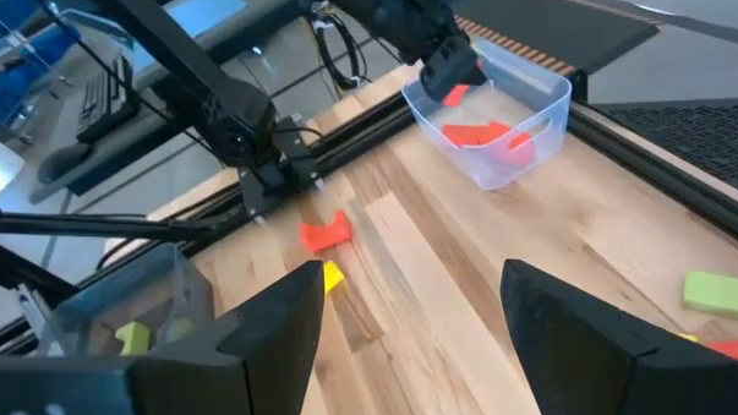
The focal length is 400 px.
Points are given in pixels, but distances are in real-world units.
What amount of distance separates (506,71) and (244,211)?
1.417ft

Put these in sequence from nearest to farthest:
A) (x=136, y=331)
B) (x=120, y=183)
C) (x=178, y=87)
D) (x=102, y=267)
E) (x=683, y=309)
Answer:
(x=683, y=309), (x=136, y=331), (x=102, y=267), (x=178, y=87), (x=120, y=183)

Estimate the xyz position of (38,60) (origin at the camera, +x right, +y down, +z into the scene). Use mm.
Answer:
(-3805, -1692, 4630)

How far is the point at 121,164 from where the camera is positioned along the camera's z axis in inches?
35.40

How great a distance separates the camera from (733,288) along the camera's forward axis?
307mm

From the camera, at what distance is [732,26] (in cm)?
166.6

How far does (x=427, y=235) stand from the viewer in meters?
0.474

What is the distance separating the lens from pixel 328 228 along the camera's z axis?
53.5 cm

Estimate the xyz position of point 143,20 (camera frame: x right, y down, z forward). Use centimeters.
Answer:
(-24.7, -20.6, 44.0)

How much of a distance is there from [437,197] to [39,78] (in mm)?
5841

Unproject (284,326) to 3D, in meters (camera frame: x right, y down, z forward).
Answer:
(-0.015, 0.022, 0.073)

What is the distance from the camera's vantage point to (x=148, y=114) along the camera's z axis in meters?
0.910

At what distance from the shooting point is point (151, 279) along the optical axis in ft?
1.863

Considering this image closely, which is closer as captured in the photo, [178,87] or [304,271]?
[304,271]

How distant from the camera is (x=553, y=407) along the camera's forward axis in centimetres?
7.9

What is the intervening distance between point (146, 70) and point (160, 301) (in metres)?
0.549

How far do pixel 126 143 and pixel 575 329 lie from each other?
1.002 m

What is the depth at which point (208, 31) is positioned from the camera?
0.866 metres

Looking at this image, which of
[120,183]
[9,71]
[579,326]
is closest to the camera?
[579,326]

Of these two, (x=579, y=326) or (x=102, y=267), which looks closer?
(x=579, y=326)

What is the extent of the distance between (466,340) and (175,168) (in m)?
2.716

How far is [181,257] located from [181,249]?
0.109 m

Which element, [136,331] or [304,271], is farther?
[136,331]
